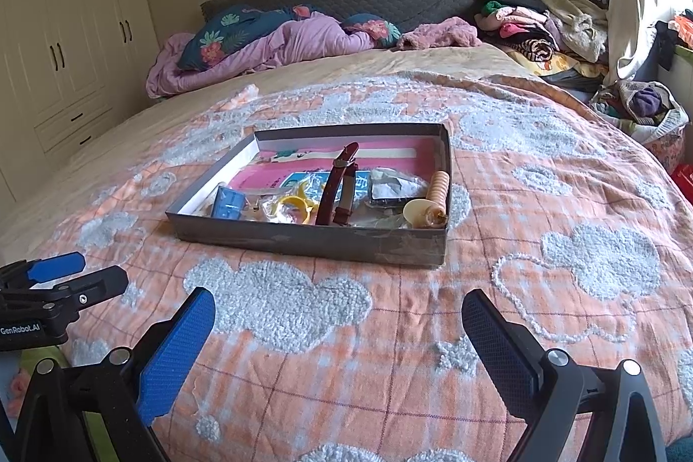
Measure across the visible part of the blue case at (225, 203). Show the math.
Actual size ≈ 3.3 cm
Edges: (213, 200), (243, 209)
Apparent size = √((243 - 213)² + (209 - 200)²) = 31 px
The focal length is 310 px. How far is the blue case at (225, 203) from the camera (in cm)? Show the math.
Depth = focal length × actual size / apparent size = 310 × 3.3 / 31 = 33.0 cm
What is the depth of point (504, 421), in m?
0.13
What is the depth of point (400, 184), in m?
0.28
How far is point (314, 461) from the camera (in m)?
0.14
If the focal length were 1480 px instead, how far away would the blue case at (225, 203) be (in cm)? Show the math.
Depth = focal length × actual size / apparent size = 1480 × 3.3 / 31 = 157.5 cm
